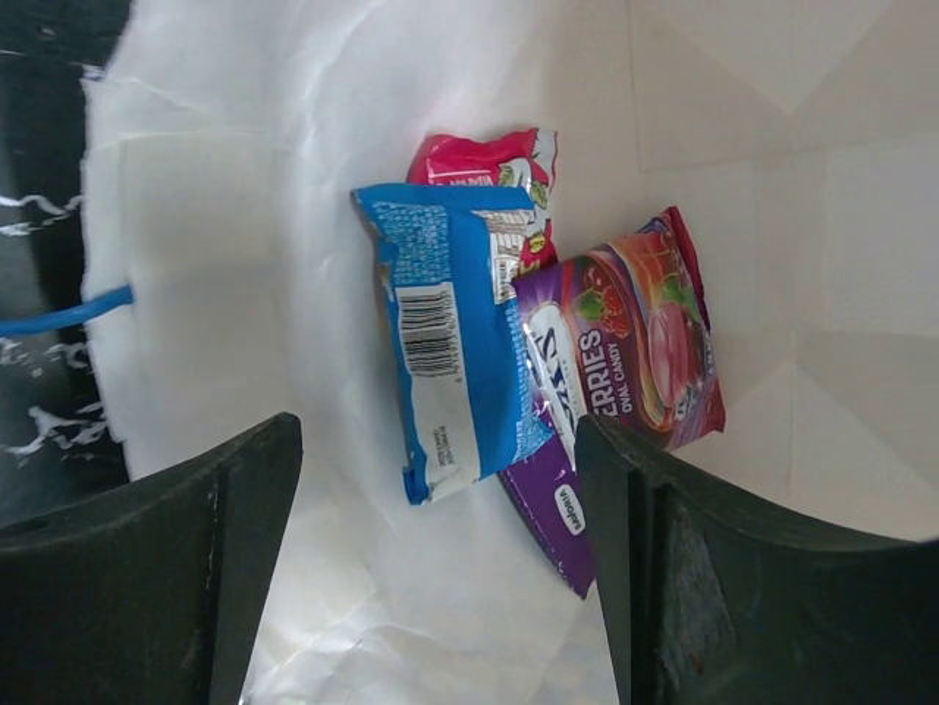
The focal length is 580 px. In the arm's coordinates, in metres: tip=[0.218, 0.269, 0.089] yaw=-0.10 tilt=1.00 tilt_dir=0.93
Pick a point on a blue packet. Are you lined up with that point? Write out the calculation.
Blue packet: at (451, 241)
Where the gripper would land if lowered straight down: (332, 397)
Error right in the image ≈ 0.030 m
Error up in the image ≈ 0.051 m
Image right, in the arm's axes = (cos(yaw), sin(yaw)) = (cos(-0.10), sin(-0.10)) = (0.995, -0.100)
Image up, in the arm's axes = (-sin(yaw), cos(yaw)) = (0.100, 0.995)
Move = error right * image right + error up * image up = 0.030 * (0.995, -0.100) + 0.051 * (0.100, 0.995) = (0.035, 0.048) m
New position = tip + move = (0.218, 0.269) + (0.035, 0.048) = (0.253, 0.317) m
Distance to move = sqrt(0.035^2 + 0.048^2) = 0.059 m
Lined up (within 0.02 m)? 0.059 >= 0.02, so no
